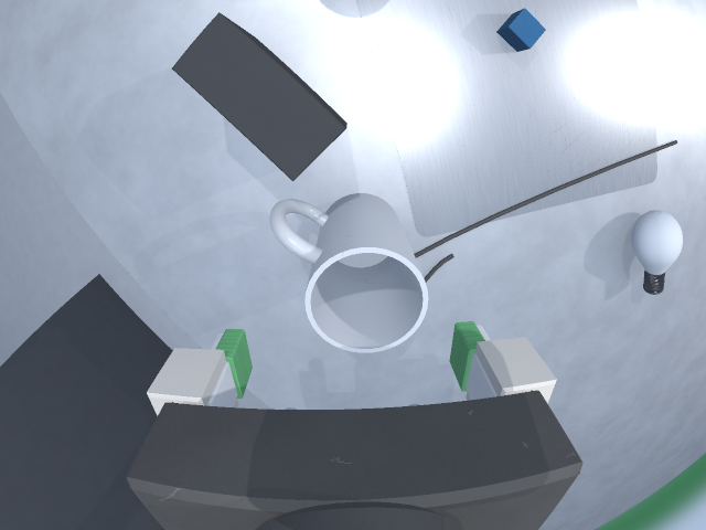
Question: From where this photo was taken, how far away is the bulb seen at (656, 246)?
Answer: 244 mm

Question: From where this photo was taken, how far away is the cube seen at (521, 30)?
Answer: 198 mm

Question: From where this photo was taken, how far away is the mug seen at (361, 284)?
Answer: 273 mm

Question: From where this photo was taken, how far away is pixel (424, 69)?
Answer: 234 mm

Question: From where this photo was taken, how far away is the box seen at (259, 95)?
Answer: 168 mm

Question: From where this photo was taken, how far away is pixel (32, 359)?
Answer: 822 mm

